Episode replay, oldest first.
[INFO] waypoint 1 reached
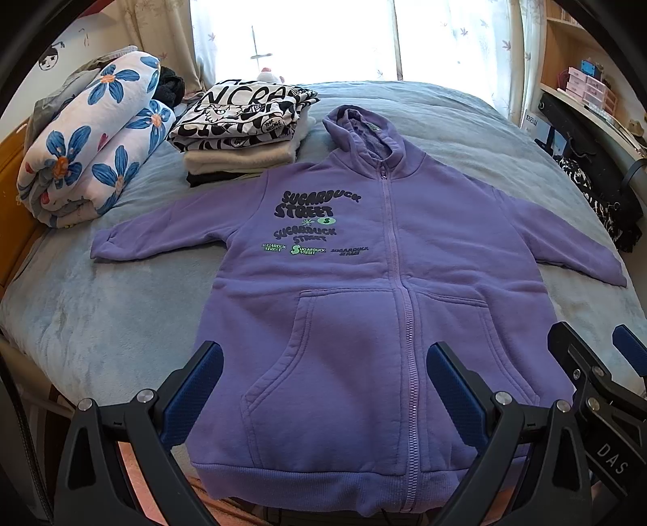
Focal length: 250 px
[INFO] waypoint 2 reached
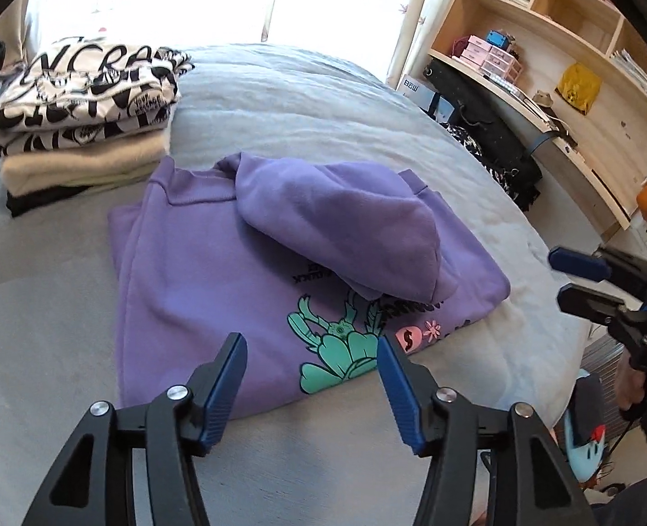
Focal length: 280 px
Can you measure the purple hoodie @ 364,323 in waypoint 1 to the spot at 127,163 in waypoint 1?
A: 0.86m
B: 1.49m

A

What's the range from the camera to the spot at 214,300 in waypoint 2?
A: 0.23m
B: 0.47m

A

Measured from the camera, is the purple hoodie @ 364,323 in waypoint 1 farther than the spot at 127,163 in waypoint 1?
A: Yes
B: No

B

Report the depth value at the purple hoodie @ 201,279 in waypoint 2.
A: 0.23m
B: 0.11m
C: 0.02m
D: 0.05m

A

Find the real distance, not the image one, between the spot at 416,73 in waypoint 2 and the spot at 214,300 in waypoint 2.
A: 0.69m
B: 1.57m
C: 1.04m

B

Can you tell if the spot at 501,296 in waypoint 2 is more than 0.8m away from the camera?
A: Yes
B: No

B

